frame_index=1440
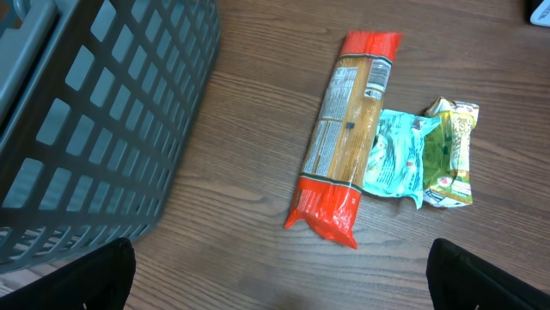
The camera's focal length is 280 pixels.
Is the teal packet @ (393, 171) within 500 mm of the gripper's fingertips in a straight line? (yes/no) yes
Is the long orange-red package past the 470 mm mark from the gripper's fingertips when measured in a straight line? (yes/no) no
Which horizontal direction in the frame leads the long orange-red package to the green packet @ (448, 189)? right
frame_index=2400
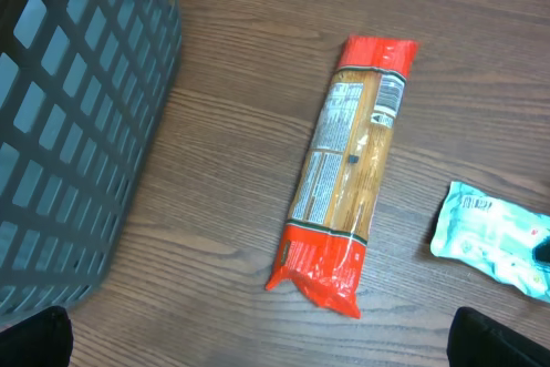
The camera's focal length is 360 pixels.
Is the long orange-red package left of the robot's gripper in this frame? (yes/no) no
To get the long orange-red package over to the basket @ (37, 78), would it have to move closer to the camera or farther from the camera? closer
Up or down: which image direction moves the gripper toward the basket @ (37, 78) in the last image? up
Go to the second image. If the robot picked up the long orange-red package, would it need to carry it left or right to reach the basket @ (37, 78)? left
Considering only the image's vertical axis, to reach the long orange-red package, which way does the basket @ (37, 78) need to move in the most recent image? down
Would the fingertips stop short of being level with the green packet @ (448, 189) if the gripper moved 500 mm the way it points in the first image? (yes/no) no
